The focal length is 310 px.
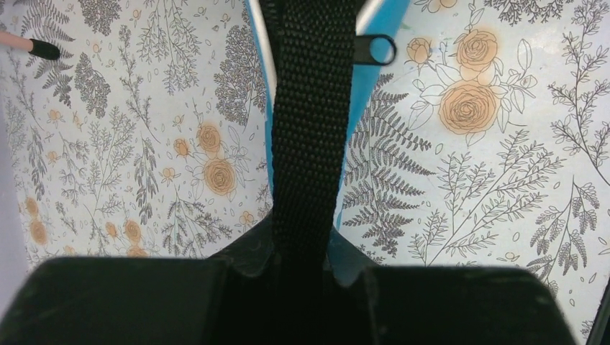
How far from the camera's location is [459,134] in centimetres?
23.7

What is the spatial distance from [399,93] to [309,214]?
193 millimetres

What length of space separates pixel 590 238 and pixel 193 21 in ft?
1.238

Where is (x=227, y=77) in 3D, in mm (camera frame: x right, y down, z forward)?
(-76, -95, 297)

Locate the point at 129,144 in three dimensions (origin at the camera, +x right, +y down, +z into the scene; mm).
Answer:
(-209, -37, 361)

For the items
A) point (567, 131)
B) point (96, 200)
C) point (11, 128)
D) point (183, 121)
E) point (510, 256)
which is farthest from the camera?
point (11, 128)

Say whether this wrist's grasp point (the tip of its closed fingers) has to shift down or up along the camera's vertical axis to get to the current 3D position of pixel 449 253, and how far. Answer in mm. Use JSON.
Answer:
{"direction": "down", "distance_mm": 46}

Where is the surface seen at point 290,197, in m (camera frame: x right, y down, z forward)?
(-0.004, 0.006, 0.084)

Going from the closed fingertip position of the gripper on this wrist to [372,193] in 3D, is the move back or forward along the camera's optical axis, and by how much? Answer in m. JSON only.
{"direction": "forward", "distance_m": 0.121}

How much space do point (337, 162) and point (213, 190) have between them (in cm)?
27.3

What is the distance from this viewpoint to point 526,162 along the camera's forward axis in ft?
0.738

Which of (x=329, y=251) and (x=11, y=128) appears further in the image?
(x=11, y=128)

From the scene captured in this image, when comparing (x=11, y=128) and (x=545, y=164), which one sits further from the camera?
(x=11, y=128)

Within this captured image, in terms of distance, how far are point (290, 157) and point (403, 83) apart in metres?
0.194

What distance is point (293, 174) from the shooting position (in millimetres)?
82

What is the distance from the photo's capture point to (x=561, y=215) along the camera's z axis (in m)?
0.224

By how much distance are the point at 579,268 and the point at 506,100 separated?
0.136 meters

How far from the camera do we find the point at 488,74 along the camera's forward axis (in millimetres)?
222

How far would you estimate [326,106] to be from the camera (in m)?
0.079

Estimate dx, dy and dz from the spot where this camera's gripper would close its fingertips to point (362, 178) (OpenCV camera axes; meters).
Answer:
(0.051, -0.016, 0.121)

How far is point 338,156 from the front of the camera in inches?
3.19

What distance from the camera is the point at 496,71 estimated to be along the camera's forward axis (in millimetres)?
220

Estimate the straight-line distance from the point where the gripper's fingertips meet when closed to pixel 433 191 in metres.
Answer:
0.148

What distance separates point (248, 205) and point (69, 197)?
11.25 inches

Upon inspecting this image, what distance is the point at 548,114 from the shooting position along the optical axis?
0.214 metres

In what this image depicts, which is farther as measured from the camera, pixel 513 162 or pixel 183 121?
pixel 183 121

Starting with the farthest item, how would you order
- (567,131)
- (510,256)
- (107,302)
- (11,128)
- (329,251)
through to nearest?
(11,128) > (510,256) > (567,131) > (329,251) > (107,302)
